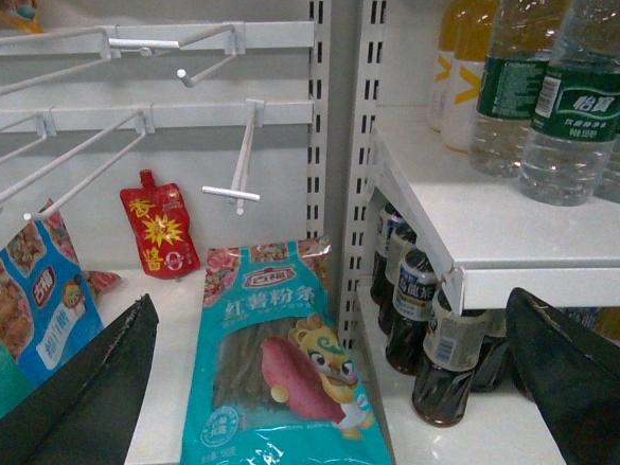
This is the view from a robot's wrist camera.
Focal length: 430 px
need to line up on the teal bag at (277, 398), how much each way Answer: Left 2.1 centimeters and down 30.8 centimeters.
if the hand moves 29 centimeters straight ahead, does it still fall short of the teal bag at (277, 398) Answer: No.
